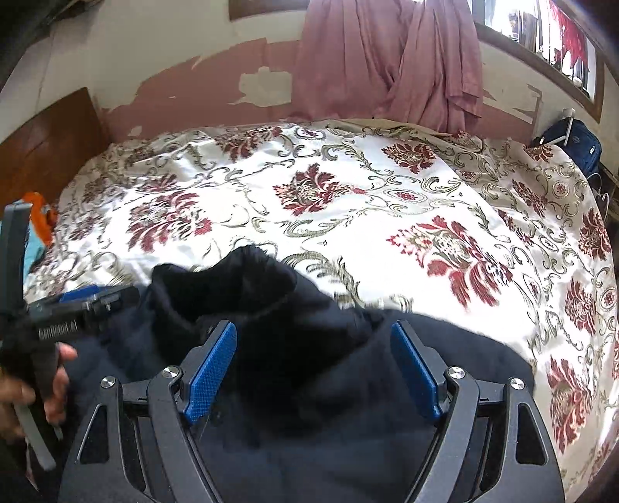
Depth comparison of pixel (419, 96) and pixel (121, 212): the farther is pixel (419, 96).
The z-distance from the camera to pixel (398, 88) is 589 millimeters.
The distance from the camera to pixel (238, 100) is 748 millimeters.
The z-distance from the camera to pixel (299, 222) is 368 millimeters.
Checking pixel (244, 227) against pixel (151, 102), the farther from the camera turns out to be pixel (151, 102).
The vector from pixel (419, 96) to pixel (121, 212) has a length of 886 millimeters.
